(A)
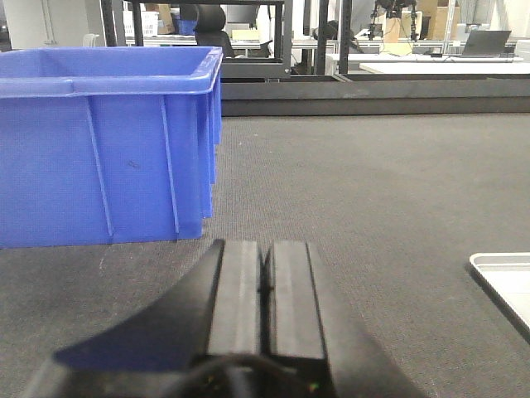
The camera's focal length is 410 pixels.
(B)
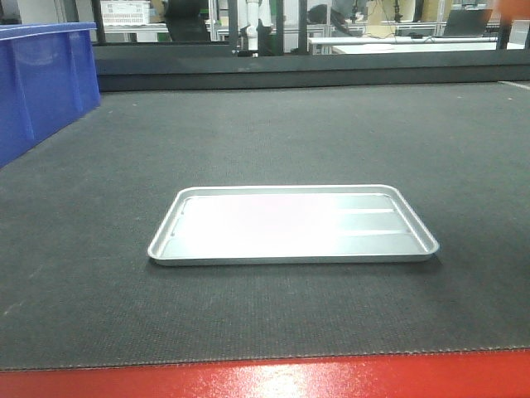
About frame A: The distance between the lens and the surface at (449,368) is 10.8 inches.
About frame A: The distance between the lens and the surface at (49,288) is 14.0 inches.
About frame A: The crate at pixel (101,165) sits 15.4 inches from the camera.
